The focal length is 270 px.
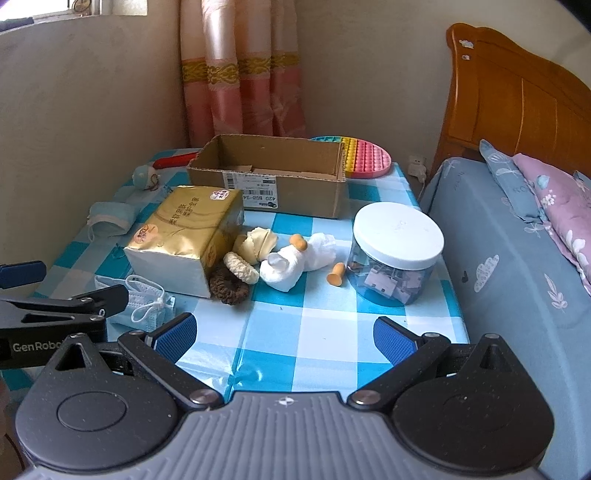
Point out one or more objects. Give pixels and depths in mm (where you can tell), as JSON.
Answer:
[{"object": "rainbow pop mat", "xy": [366, 157], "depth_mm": 543}, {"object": "open cardboard box", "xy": [270, 175]}, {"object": "white lid", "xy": [397, 253], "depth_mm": 239}]

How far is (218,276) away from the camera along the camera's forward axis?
26.6 centimetres

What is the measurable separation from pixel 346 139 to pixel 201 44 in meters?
0.45

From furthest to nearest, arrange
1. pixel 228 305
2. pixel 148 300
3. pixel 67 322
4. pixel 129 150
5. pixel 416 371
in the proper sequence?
pixel 129 150
pixel 228 305
pixel 148 300
pixel 67 322
pixel 416 371

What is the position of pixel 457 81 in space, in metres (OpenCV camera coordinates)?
(0.665, -0.672, 0.757)

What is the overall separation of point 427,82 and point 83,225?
4.297 feet

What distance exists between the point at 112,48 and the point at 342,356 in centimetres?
61.4

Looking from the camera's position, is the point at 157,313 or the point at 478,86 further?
the point at 478,86

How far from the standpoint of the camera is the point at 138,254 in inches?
10.02

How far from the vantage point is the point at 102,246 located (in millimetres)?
346

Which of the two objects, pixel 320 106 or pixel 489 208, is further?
pixel 320 106

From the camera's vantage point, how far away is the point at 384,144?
116.2cm

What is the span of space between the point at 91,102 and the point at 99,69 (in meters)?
0.07

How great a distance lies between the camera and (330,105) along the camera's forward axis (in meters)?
1.08

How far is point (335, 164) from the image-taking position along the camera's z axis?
46.2 centimetres

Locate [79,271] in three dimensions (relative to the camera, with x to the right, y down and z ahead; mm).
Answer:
(-292, 25, 306)

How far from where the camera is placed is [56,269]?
0.31 m

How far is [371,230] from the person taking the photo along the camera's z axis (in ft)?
0.86
